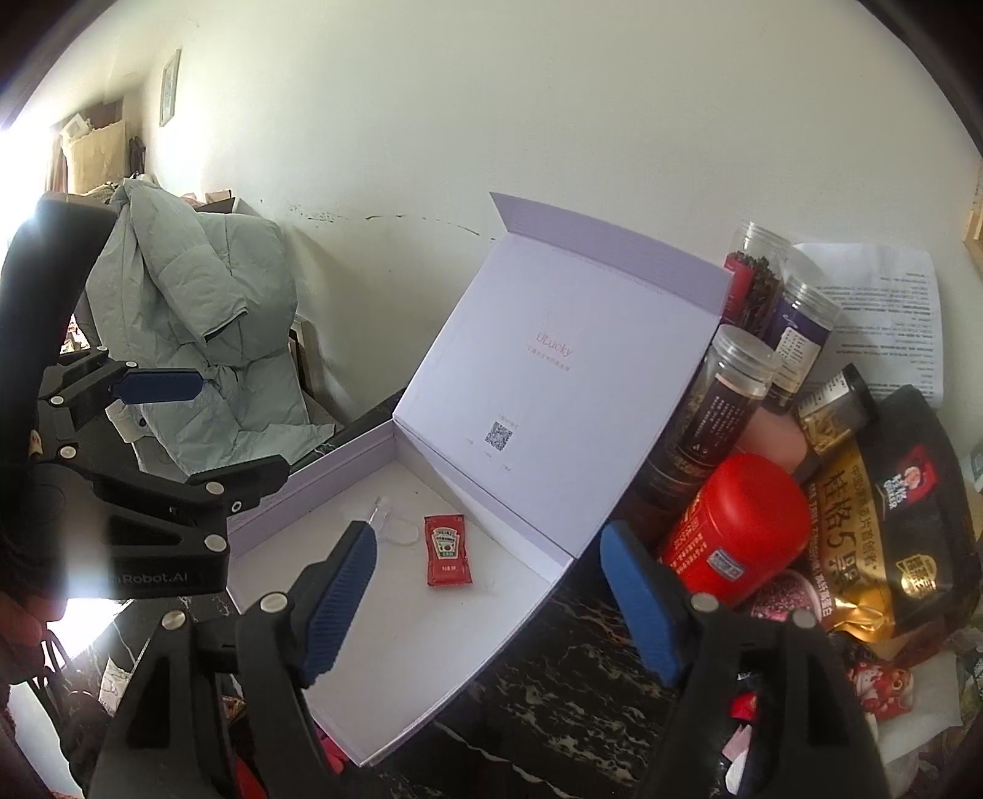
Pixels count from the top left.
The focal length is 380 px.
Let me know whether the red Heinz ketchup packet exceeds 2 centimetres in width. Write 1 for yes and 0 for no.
1
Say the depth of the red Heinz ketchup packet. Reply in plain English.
The distance from the camera to the red Heinz ketchup packet is 31.3 centimetres.
